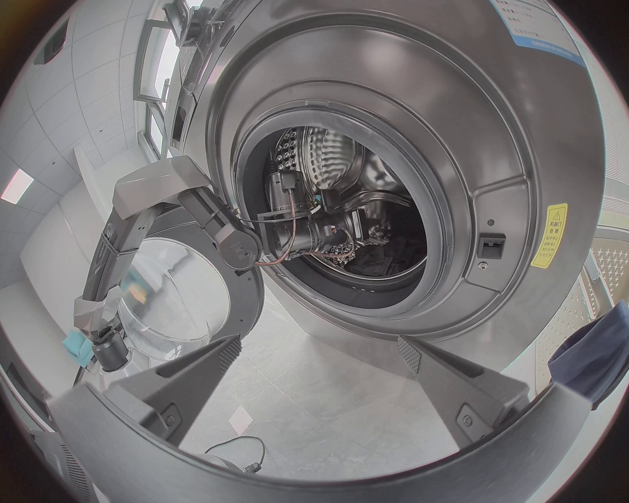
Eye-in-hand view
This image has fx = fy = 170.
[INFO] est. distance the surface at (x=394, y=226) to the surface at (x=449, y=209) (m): 0.365
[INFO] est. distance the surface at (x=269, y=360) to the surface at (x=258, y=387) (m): 0.118
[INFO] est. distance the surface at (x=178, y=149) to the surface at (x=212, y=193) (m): 0.240
